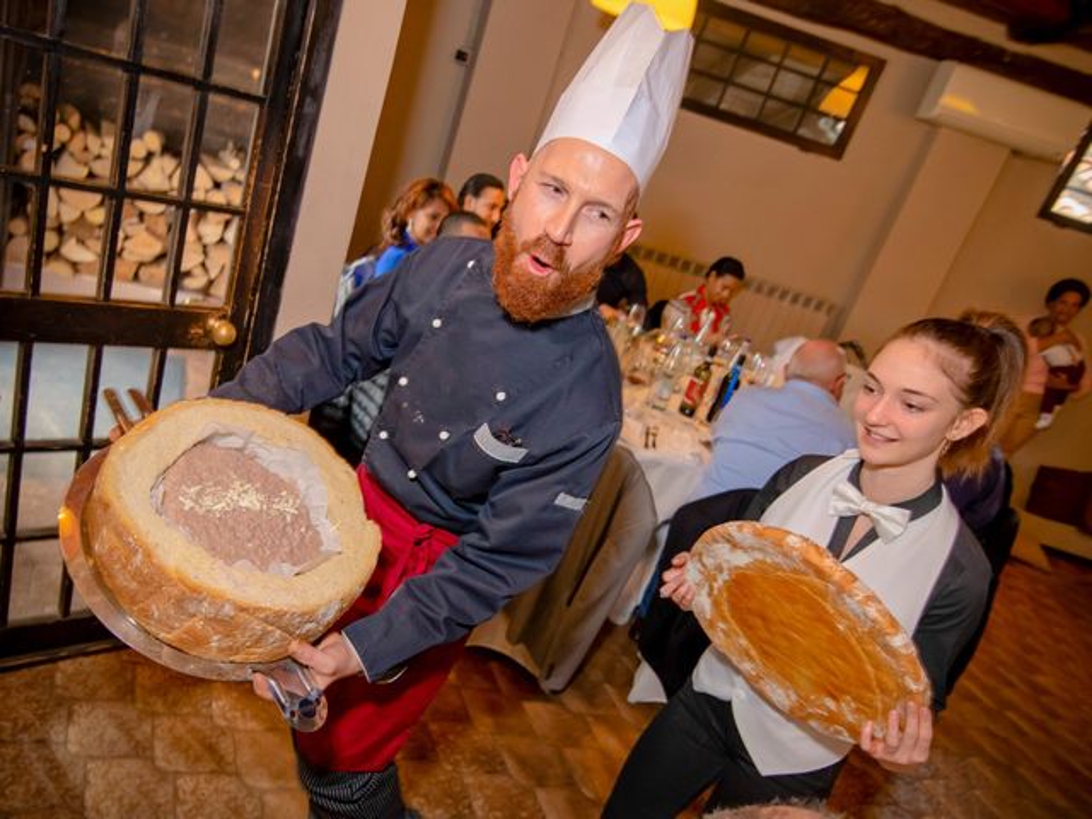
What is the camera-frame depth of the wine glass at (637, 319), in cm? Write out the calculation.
Edges: (637, 304), (633, 334)
Physical size across the view ≈ 18.1 cm
Apparent size = √((637 - 633)² + (334 - 304)²) = 30 px
Focal length ≈ 690 px
Distance from the camera = focal length × physical size / apparent size = 690 × 18.1 / 30 = 416.3 cm
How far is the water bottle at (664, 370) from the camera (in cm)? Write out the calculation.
Edges: (677, 339), (656, 408)
Physical size across the view ≈ 36.9 cm
Apparent size = √((677 - 656)² + (408 - 339)²) = 72 px
Distance from the camera = focal length × physical size / apparent size = 690 × 36.9 / 72 = 353.6 cm
